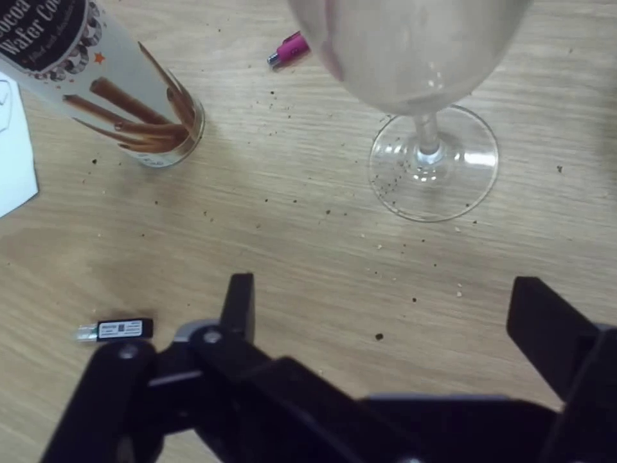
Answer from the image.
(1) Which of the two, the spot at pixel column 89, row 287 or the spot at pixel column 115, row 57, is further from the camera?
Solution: It would be the spot at pixel column 89, row 287.
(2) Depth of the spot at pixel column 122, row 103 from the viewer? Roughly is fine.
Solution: 12 inches, roughly.
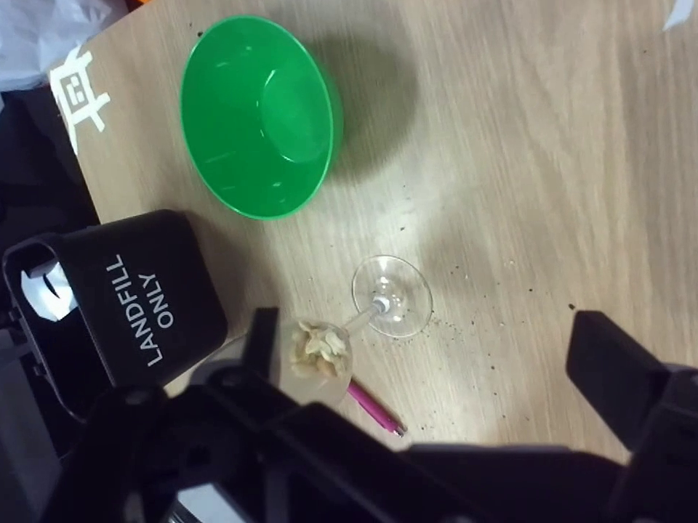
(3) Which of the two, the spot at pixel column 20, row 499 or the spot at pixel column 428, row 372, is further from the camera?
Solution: It would be the spot at pixel column 20, row 499.
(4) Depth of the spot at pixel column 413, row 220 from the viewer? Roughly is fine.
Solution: 18 inches, roughly.
